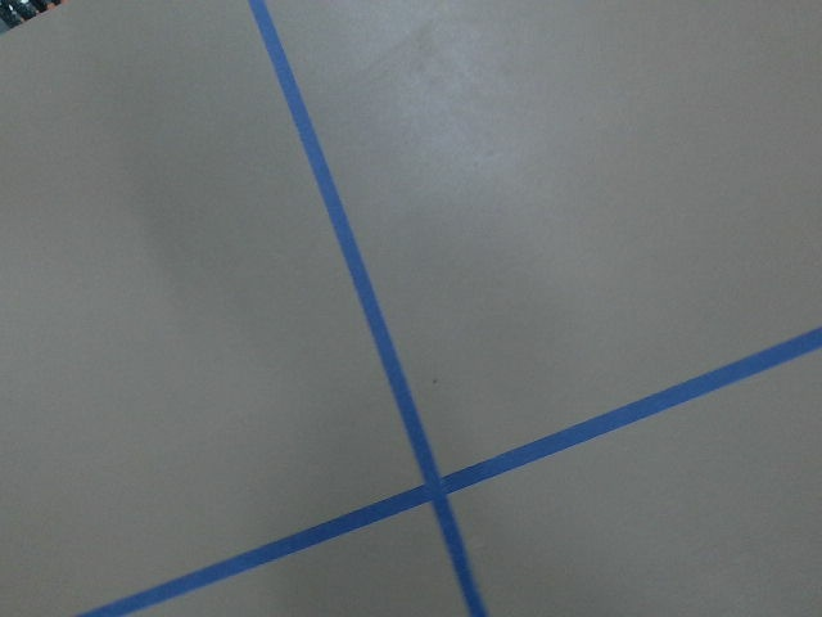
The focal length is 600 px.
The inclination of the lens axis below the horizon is 81°.
